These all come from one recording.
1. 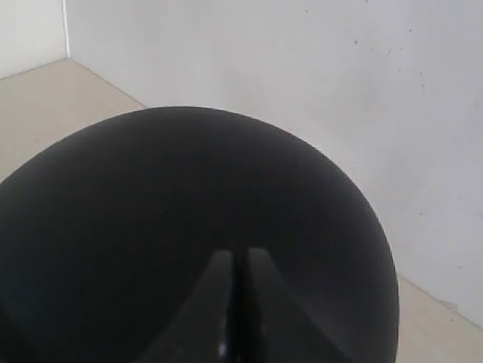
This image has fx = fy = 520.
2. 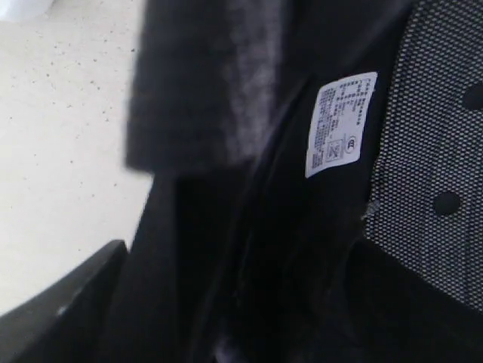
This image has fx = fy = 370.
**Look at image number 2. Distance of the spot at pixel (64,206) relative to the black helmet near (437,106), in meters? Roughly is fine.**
0.19m

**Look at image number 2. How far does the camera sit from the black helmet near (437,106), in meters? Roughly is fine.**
0.17m

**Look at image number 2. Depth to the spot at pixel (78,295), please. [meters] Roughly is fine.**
0.08m

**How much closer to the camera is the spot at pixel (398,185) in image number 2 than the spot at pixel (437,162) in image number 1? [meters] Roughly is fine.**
0.42m

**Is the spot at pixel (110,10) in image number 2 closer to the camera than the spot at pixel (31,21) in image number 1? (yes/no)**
Yes

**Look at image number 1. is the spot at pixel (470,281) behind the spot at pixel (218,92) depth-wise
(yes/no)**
No

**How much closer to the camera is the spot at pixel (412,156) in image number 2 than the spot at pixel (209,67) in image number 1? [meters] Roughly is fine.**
0.60m

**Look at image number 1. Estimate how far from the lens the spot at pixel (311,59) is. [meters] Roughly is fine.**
0.64m

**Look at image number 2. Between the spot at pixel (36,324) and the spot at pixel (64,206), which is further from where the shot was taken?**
The spot at pixel (64,206)

